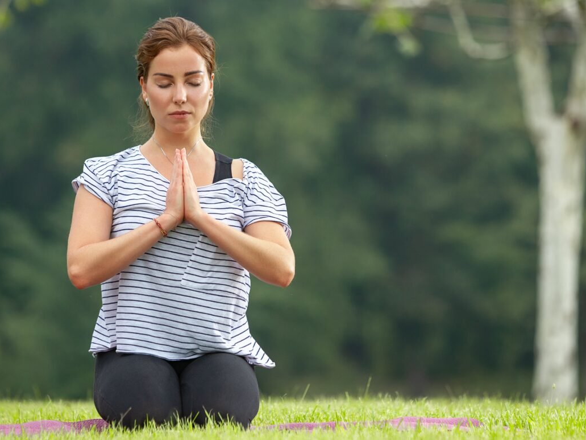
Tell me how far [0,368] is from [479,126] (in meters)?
11.9

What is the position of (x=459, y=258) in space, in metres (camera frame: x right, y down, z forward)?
(3.69, 0.86, 41.17)

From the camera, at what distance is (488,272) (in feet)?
131

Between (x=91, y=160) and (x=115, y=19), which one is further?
(x=115, y=19)

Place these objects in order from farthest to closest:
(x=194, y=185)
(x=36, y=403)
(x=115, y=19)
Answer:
(x=115, y=19)
(x=36, y=403)
(x=194, y=185)

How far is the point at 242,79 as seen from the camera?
39.8 metres

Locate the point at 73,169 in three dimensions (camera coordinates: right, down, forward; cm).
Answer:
(-449, -104, 3805)

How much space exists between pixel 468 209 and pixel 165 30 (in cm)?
3446

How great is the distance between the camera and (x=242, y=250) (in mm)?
6372

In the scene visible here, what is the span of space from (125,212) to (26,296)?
30.4 metres

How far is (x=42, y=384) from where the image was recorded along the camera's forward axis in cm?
3411

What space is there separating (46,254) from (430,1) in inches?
690

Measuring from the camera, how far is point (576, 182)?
20.8 m

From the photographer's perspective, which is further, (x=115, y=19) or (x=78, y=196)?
(x=115, y=19)

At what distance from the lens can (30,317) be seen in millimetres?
35455

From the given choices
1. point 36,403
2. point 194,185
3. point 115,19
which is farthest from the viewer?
point 115,19

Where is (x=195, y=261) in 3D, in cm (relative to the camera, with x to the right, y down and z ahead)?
(-34, 15, 656)

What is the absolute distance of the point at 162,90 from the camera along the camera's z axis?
260 inches

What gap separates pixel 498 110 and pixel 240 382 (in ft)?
109

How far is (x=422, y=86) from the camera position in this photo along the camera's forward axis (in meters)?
41.8

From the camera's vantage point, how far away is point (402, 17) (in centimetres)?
1679

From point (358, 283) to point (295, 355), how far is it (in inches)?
127

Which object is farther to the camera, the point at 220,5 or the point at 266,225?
the point at 220,5
